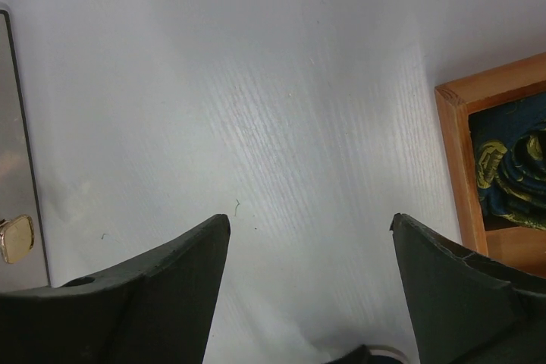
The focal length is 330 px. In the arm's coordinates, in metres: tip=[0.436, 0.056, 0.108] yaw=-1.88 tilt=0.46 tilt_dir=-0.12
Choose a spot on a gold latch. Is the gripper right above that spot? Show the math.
Gold latch: at (12, 231)
Going straight down, the gripper lands at: (323, 148)
Error right in the image ≈ -0.236 m
Error up in the image ≈ -0.062 m
Image right, in the arm's axes = (cos(yaw), sin(yaw)) = (cos(-1.88), sin(-1.88)) = (-0.304, -0.953)
Image up, in the arm's axes = (-sin(yaw), cos(yaw)) = (0.953, -0.304)
Move = error right × image right + error up × image up = -0.236 × (-0.304, -0.953) + (-0.062) × (0.953, -0.304) = (0.013, 0.244) m
Goal = tip + move = (0.436, 0.056) + (0.013, 0.244) = (0.449, 0.300) m
Length of the move = √(0.013² + 0.244²) = 0.244 m
Lined up (within 0.02 m)? 0.244 ≥ 0.02, so no
